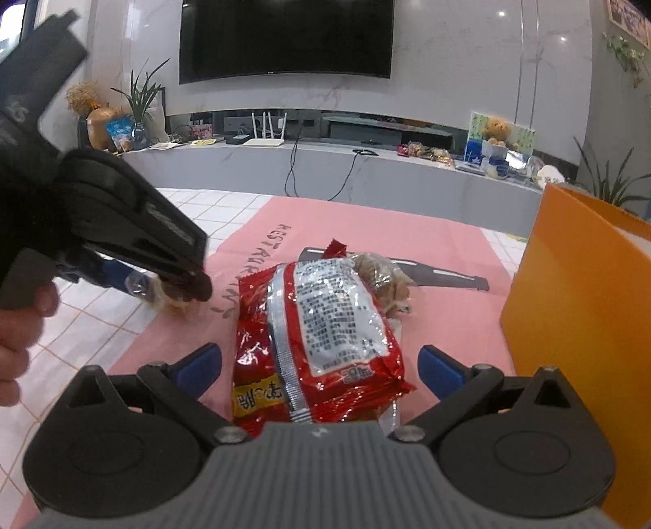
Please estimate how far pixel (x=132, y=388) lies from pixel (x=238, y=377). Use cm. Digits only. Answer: 6.7
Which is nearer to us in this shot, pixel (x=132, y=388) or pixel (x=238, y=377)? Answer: pixel (x=132, y=388)
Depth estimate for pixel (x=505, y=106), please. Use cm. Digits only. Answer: 115.9
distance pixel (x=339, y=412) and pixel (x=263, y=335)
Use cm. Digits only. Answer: 5.2
